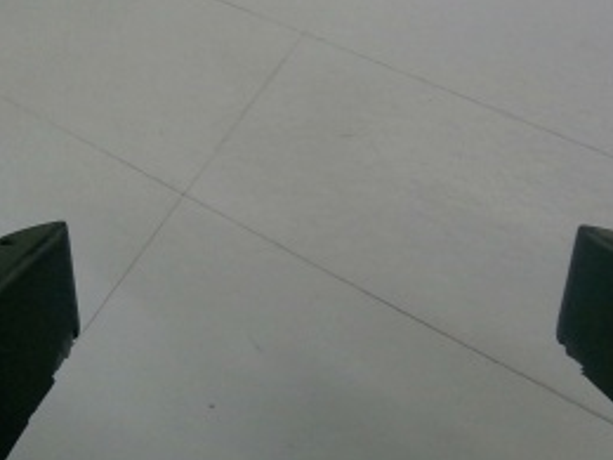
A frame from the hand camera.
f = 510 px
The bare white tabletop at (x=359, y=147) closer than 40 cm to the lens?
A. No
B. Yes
B
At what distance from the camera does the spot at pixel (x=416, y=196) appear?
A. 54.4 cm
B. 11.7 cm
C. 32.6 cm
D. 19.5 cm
D
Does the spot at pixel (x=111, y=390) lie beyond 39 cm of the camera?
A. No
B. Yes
A
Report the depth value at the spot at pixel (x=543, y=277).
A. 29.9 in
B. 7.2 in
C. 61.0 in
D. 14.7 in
B
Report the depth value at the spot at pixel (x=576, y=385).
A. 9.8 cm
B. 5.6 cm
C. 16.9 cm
C
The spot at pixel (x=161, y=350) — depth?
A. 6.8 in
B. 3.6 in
A
